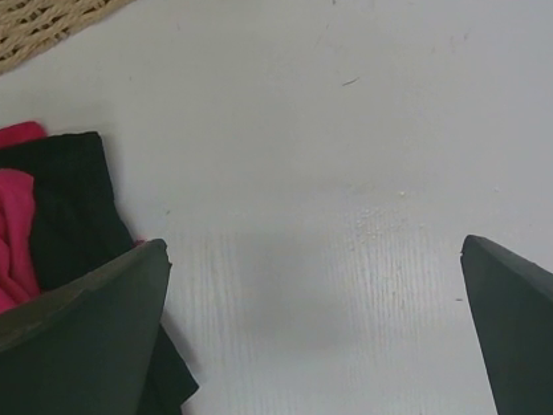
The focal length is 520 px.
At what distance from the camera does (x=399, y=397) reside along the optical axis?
1.158 feet

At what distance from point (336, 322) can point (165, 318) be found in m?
0.117

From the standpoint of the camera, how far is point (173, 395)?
331mm

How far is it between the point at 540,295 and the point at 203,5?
349 millimetres

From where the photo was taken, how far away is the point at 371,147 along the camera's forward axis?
37.1cm

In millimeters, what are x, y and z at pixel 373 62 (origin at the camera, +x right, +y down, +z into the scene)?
(72, -108, 378)

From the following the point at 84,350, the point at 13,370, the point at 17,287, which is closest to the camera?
the point at 13,370

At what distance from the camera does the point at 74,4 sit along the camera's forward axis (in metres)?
0.355

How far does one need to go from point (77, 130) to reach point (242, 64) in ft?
0.414

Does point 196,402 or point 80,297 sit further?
point 196,402

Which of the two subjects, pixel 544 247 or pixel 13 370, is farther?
pixel 544 247

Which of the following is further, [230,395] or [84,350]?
[230,395]

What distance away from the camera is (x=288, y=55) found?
38.0 cm

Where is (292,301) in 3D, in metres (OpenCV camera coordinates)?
(0.012, 0.065, 0.361)

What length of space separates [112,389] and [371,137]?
29.3cm

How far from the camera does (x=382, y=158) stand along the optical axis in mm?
370

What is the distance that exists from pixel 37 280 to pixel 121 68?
16.2 cm

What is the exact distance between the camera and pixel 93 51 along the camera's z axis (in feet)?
1.254

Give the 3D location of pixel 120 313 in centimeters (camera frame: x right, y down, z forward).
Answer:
(-3.4, 2.3, 11.8)

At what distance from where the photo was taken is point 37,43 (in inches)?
14.58

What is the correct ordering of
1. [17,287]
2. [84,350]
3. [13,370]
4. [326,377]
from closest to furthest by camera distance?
1. [13,370]
2. [84,350]
3. [17,287]
4. [326,377]

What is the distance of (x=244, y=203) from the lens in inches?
14.53

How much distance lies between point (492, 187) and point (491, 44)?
111mm
